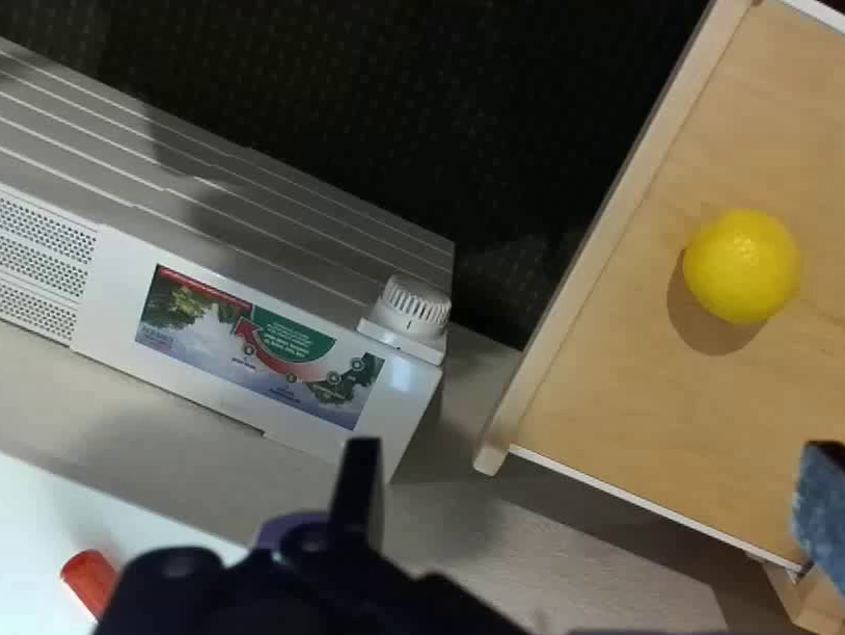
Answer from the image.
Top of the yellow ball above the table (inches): 0.6
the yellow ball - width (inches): 2.6
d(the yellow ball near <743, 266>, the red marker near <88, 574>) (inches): 19.2
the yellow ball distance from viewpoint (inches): 18.4
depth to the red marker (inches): 21.2
